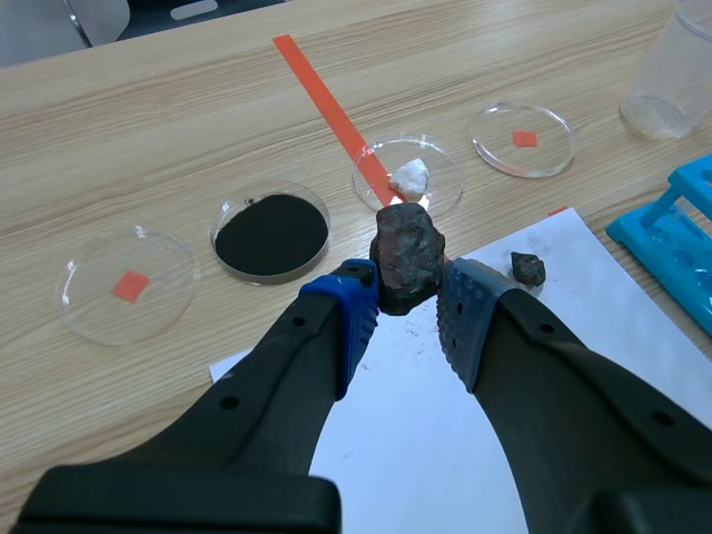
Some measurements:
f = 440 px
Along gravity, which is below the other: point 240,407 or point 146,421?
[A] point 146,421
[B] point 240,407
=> [A] point 146,421
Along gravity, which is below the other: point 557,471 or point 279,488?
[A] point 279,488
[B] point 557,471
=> [B] point 557,471
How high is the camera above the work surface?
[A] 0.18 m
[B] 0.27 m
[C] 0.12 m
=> [B] 0.27 m
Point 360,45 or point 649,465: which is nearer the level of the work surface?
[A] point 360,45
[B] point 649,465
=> [A] point 360,45
